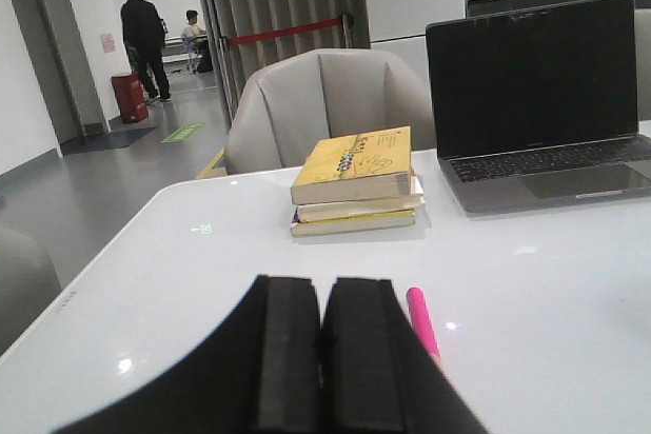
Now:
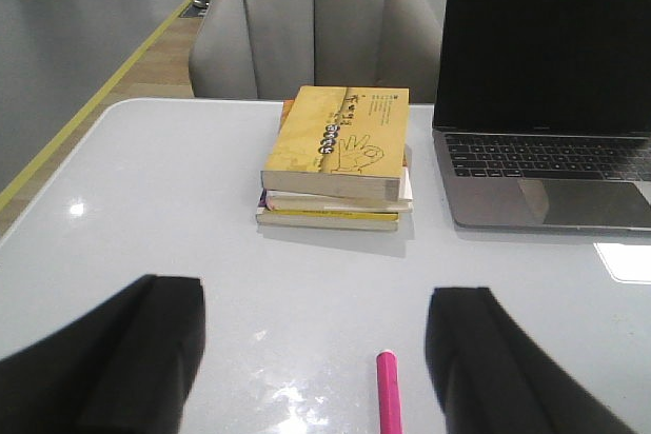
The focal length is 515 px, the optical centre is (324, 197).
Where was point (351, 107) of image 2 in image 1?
[362, 144]
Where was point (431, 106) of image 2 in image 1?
[434, 149]
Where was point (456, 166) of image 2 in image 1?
[462, 177]
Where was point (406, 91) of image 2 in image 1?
[407, 128]
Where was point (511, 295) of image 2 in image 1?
[524, 247]
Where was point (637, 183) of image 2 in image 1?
[628, 163]
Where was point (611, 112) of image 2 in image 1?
[593, 120]
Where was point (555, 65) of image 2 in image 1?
[531, 88]
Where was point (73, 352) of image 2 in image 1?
on the gripper
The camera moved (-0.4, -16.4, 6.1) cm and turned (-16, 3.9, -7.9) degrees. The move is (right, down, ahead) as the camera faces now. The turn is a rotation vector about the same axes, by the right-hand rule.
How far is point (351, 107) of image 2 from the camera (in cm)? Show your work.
Same point in image 1: (362, 144)
Lens distortion: small
With the camera's turn undone = (362, 144) rotated by (16, -3.9, 7.9) degrees = (346, -5)
Parallax in y = -5 - 107 = -112 px
Pixels from centre = -5 - 197 = -202 px
Depth = (focal length * move down - pixels from centre * move ahead) / parallax = (515 * (-16.4) - (-202) * 6.1) / (-112) = (-8446 - (-1232.2)) / (-112) = -7213.8 / (-112) = 64.4 cm
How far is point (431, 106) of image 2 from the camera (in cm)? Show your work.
Same point in image 1: (434, 149)
Lens distortion: small
With the camera's turn undone = (434, 149) rotated by (16, -3.9, 7.9) degrees = (420, 13)
Parallax in y = 13 - 106 = -93 px
Pixels from centre = 13 - 197 = -184 px
Depth = (focal length * move down - pixels from centre * move ahead) / parallax = (515 * (-16.4) - (-184) * 6.1) / (-93) = (-8446 - (-1122.4)) / (-93) = -7323.6 / (-93) = 78.7 cm
